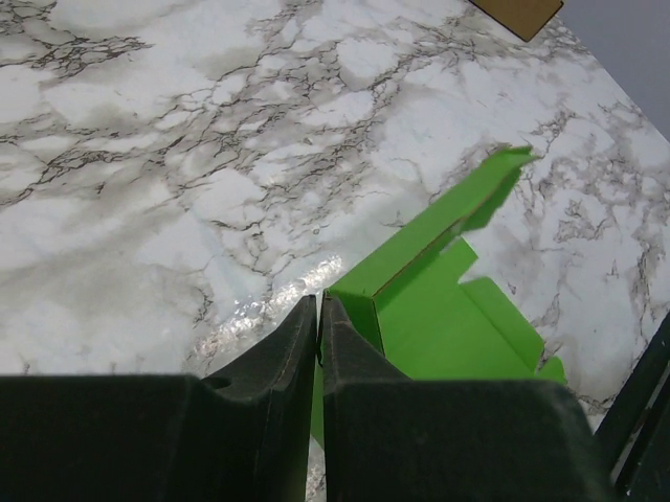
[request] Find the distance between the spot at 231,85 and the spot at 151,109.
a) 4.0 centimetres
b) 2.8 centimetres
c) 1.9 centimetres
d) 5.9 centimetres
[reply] d
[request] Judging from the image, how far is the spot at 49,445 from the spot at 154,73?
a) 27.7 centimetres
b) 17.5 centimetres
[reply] a
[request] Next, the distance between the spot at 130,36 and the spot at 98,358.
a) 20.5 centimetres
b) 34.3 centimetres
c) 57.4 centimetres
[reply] a
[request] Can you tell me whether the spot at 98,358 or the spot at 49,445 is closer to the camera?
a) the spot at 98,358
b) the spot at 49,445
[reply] b
